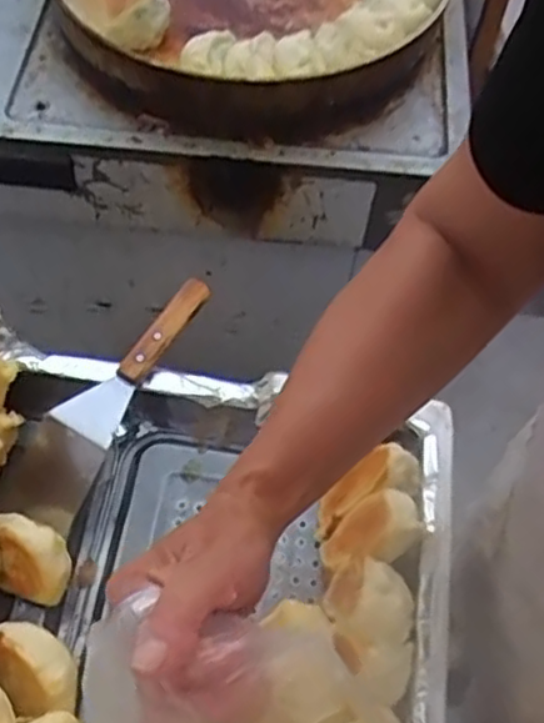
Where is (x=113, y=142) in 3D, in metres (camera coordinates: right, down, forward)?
(-0.195, -0.266, 0.986)

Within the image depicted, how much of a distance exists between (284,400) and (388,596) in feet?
0.76

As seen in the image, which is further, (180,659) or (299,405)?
(299,405)

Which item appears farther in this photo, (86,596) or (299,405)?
(86,596)

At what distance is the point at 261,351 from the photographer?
1.28 m

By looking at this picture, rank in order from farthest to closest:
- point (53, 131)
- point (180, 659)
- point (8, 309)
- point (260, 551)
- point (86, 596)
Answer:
point (8, 309) > point (53, 131) > point (86, 596) > point (260, 551) > point (180, 659)

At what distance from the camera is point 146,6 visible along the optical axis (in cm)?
98.0

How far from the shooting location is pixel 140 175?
3.318 ft

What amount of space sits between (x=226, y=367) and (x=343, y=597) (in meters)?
0.67

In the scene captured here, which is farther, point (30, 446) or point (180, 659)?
point (30, 446)

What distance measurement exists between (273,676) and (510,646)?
34.0 cm

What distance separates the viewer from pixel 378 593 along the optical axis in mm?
595

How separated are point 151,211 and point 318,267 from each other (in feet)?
1.07

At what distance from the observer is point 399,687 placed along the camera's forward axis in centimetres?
57.7

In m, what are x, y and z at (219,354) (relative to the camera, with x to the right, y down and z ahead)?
(-0.083, -0.011, 1.253)

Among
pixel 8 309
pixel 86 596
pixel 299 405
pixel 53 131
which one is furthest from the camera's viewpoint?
pixel 8 309

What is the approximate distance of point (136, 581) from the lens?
1.182ft

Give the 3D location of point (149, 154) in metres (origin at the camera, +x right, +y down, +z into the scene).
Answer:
(-0.153, -0.256, 1.000)

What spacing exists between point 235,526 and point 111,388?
0.35 m

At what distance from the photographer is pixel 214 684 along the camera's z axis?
33.9cm

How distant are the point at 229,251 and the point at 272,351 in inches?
7.03

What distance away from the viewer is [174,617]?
337 millimetres

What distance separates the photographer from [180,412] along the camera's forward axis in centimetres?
79.5
